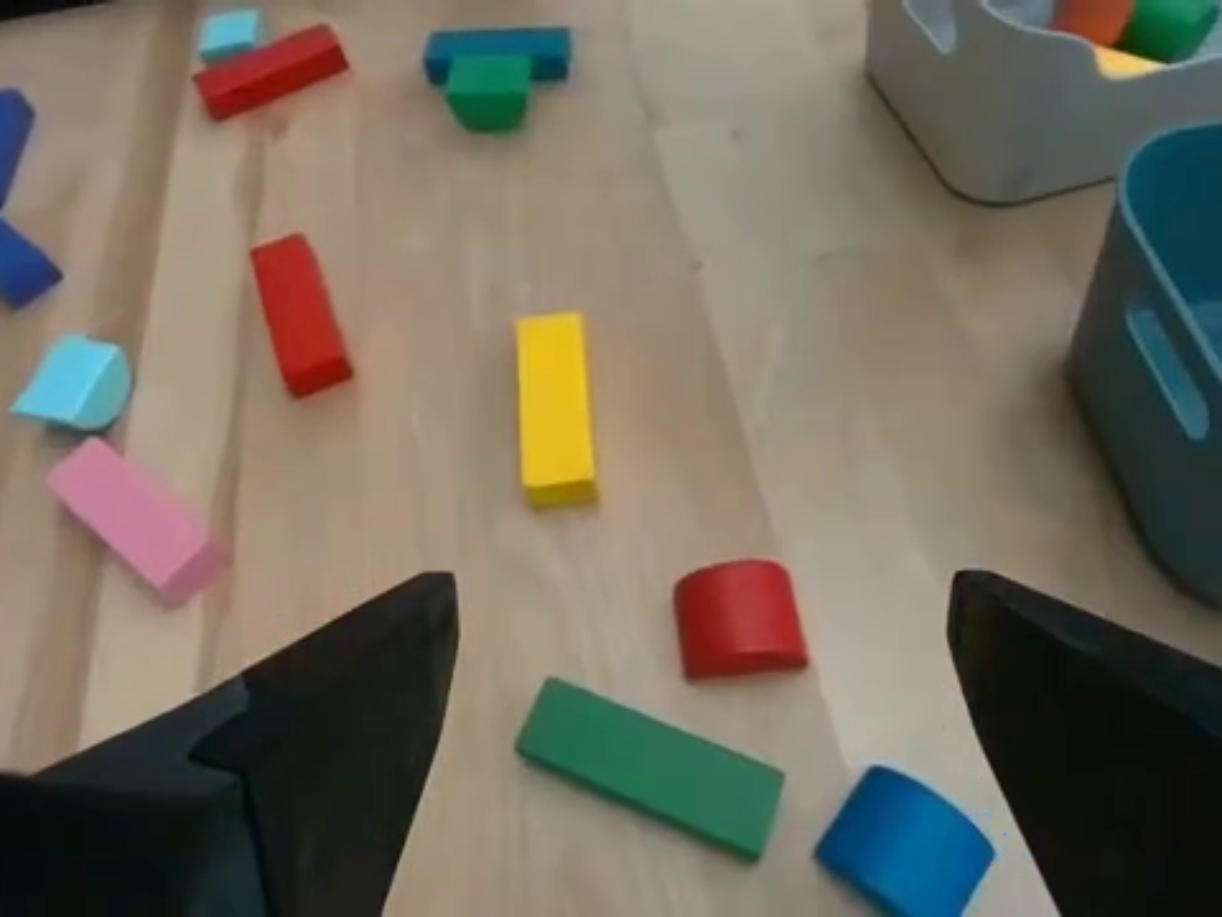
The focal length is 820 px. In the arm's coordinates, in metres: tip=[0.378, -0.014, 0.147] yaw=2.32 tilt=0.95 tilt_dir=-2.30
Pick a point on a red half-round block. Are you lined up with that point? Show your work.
Red half-round block: at (742, 620)
Where the gripper would land if lowered vertically: (721, 805)
Error right in the picture ≈ 0.010 m
Error up in the picture ≈ 0.050 m
Picture right, in the arm's axes = (cos(yaw), sin(yaw)) = (cos(2.32), sin(2.32)) = (-0.681, 0.732)
Picture up, in the arm's axes = (-sin(yaw), cos(yaw)) = (-0.732, -0.681)
Move = error right * picture right + error up * picture up = 0.010 * (-0.681, 0.732) + 0.050 * (-0.732, -0.681) = (-0.043, -0.027) m
Target = tip + move = (0.378, -0.014) + (-0.043, -0.027) = (0.335, -0.041) m
Length of the move = sqrt((-0.043)^2 + (-0.027)^2) = 0.051 m
Lined up (within 0.02 m)? 0.051 >= 0.02, so no
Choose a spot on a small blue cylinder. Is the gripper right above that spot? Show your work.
Small blue cylinder: at (905, 836)
Where the gripper would land if lowered vertically: (721, 805)
Error right in the picture ≈ 0.046 m
Error up in the picture ≈ -0.009 m
Picture right, in the arm's axes = (cos(yaw), sin(yaw)) = (cos(2.32), sin(2.32)) = (-0.681, 0.732)
Picture up, in the arm's axes = (-sin(yaw), cos(yaw)) = (-0.732, -0.681)
Move = error right * picture right + error up * picture up = 0.046 * (-0.681, 0.732) + (-0.009) * (-0.732, -0.681) = (-0.025, 0.040) m
Target = tip + move = (0.378, -0.014) + (-0.025, 0.040) = (0.353, 0.026) m
Length of the move = sqrt((-0.025)^2 + 0.040^2) = 0.047 m
Lined up (within 0.02 m)? 0.047 >= 0.02, so no
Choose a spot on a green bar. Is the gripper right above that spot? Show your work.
Green bar: at (647, 762)
Where the gripper would land if lowered vertically: (721, 805)
Error right in the picture ≈ -0.020 m
Error up in the picture ≈ 0.012 m
Picture right, in the arm's axes = (cos(yaw), sin(yaw)) = (cos(2.32), sin(2.32)) = (-0.681, 0.732)
Picture up, in the arm's axes = (-sin(yaw), cos(yaw)) = (-0.732, -0.681)
Move = error right * picture right + error up * picture up = -0.020 * (-0.681, 0.732) + 0.012 * (-0.732, -0.681) = (0.005, -0.023) m
Target = tip + move = (0.378, -0.014) + (0.005, -0.023) = (0.383, -0.037) m
Length of the move = sqrt(0.005^2 + (-0.023)^2) = 0.024 m
Lined up (within 0.02 m)? 0.024 >= 0.02, so no
